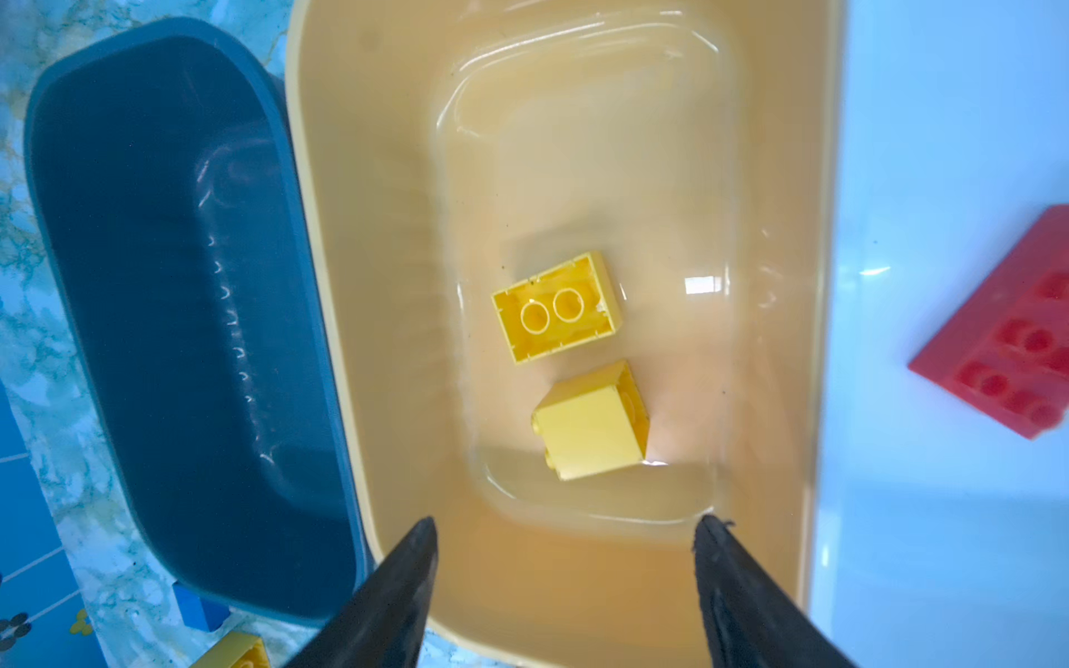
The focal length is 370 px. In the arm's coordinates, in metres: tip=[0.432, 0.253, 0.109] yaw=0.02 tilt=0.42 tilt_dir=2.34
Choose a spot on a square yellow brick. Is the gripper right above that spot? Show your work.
Square yellow brick: pixel (592, 418)
Where the gripper would land: (600, 434)
Error right in the picture ≈ -0.003 m
Error up in the picture ≈ 0.006 m
Picture right, in the arm's axes = (cos(yaw), sin(yaw)) = (cos(0.02), sin(0.02)) = (1.000, 0.020)
Picture up, in the arm's axes = (-sin(yaw), cos(yaw)) = (-0.020, 1.000)
Move = error right × picture right + error up × picture up = -0.003 × (1.000, 0.020) + 0.006 × (-0.020, 1.000) = (-0.003, 0.006) m
Target = tip + move = (0.432, 0.253) + (-0.003, 0.006) = (0.429, 0.259) m
Length of the move = √((-0.003)² + 0.006²) = 0.007 m
Lined up (within 0.02 m)? 0.007 < 0.02, so yes
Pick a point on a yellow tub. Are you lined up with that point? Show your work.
Yellow tub: pixel (510, 135)
Where the gripper would land: (600, 434)
Error right in the picture ≈ -0.048 m
Error up in the picture ≈ 0.117 m
Picture right, in the arm's axes = (cos(yaw), sin(yaw)) = (cos(0.02), sin(0.02)) = (1.000, 0.020)
Picture up, in the arm's axes = (-sin(yaw), cos(yaw)) = (-0.020, 1.000)
Move = error right × picture right + error up × picture up = -0.048 × (1.000, 0.020) + 0.117 × (-0.020, 1.000) = (-0.050, 0.116) m
Target = tip + move = (0.432, 0.253) + (-0.050, 0.116) = (0.382, 0.369) m
Length of the move = √((-0.050)² + 0.116²) = 0.126 m
Lined up (within 0.02 m)? 0.126 ≥ 0.02, so no
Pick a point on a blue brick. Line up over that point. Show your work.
Blue brick: pixel (202, 613)
Where the gripper would land: (600, 434)
Error right in the picture ≈ -0.330 m
Error up in the picture ≈ -0.199 m
Picture right, in the arm's axes = (cos(yaw), sin(yaw)) = (cos(0.02), sin(0.02)) = (1.000, 0.020)
Picture up, in the arm's axes = (-sin(yaw), cos(yaw)) = (-0.020, 1.000)
Move = error right × picture right + error up × picture up = -0.330 × (1.000, 0.020) + (-0.199) × (-0.020, 1.000) = (-0.326, -0.206) m
Target = tip + move = (0.432, 0.253) + (-0.326, -0.206) = (0.106, 0.047) m
Length of the move = √((-0.326)² + (-0.206)²) = 0.386 m
Lined up before moving (within 0.02 m)? 0.386 ≥ 0.02, so no
